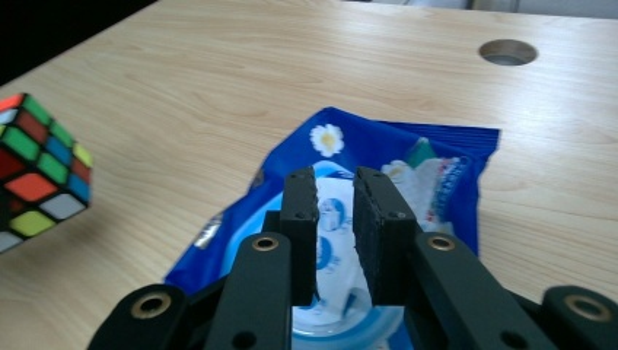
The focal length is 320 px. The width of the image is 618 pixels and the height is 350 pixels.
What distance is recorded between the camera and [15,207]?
166mm

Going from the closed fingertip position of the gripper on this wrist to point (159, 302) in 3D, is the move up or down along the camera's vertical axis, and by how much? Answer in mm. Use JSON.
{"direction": "down", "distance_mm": 17}

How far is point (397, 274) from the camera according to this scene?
7.6 centimetres

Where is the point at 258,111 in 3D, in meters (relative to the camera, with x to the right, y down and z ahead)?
(-0.046, -0.059, 0.297)

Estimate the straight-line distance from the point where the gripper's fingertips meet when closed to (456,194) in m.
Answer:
0.072

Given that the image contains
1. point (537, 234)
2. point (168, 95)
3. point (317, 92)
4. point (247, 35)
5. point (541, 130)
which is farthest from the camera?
point (247, 35)

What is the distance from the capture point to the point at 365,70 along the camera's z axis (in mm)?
315

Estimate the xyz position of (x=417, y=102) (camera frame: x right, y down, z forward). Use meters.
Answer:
(0.094, -0.062, 0.272)

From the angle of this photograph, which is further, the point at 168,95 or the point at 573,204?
the point at 168,95

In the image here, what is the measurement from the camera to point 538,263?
0.560 feet

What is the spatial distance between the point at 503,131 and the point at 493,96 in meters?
0.043

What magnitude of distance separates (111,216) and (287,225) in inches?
8.55

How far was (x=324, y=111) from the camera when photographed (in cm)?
20.9

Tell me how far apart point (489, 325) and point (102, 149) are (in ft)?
1.092

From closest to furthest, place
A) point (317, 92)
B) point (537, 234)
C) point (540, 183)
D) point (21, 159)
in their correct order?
1. point (21, 159)
2. point (537, 234)
3. point (540, 183)
4. point (317, 92)

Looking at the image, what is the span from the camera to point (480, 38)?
32.3 centimetres

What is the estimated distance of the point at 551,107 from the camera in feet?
0.805

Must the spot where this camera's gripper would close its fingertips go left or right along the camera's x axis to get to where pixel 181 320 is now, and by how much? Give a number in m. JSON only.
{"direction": "left", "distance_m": 0.031}

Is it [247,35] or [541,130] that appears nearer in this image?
[541,130]

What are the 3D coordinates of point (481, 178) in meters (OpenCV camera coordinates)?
(0.116, 0.003, 0.211)

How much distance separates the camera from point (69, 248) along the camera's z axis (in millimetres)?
223

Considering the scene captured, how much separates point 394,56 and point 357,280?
269 millimetres

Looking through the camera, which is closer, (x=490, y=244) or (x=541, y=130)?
(x=490, y=244)

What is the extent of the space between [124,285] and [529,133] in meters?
0.297

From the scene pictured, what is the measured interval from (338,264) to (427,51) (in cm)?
28.1

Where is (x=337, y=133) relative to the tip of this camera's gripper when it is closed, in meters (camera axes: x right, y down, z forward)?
(0.010, -0.033, 0.090)

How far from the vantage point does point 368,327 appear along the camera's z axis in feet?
0.403
